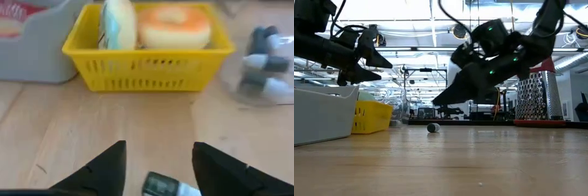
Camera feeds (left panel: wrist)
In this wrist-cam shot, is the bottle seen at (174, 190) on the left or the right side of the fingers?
right
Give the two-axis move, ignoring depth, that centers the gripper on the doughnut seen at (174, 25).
right 0.024 meters, up 0.068 meters
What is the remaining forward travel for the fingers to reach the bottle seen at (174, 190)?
0.013 meters
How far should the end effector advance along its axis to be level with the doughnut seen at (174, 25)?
0.119 meters
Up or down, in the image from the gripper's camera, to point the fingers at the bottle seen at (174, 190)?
down
